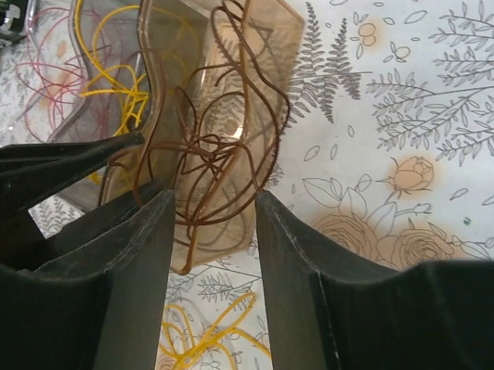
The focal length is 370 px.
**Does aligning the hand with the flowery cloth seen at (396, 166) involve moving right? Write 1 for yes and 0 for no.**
1

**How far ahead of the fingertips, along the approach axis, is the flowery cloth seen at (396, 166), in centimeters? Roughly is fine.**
3 centimeters.

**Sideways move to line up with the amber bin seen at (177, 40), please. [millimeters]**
Left: 27 millimeters.

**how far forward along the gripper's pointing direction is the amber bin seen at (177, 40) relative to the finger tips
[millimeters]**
137 millimeters.

